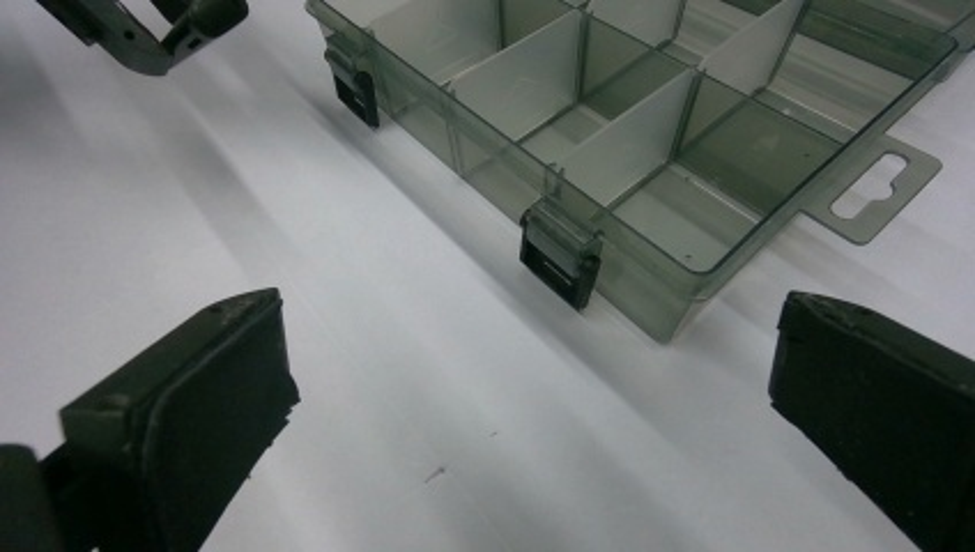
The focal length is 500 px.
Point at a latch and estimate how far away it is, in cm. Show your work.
Pixel: (559, 244)
Opposite edges: (522, 219), (596, 278)
Size in the image = sqrt((596 - 522)^2 + (278 - 219)^2) = 95 px
Actual size ≈ 2.7 cm
Depth = focal length * actual size / size in the image = 500 * 2.7 / 95 = 14.2 cm
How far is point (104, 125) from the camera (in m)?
0.227
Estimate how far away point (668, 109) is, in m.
0.159
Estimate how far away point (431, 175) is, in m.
0.195
